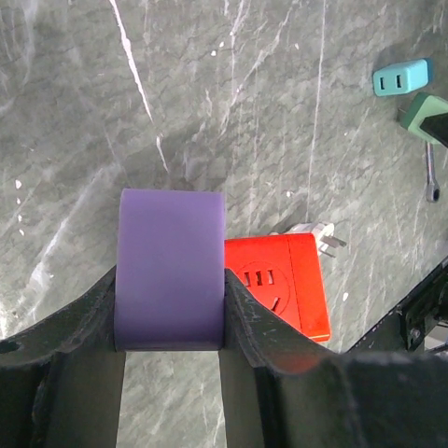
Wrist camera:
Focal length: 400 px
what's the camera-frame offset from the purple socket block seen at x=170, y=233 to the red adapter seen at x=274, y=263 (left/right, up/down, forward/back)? right by 0.050m, then down by 0.018m, then forward by 0.092m
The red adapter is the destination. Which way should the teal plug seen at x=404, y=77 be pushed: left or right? left
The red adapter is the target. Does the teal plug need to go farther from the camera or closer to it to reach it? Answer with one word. closer
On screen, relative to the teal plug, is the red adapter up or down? down
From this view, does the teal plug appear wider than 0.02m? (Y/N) Y
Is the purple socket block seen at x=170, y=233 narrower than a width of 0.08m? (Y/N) Y
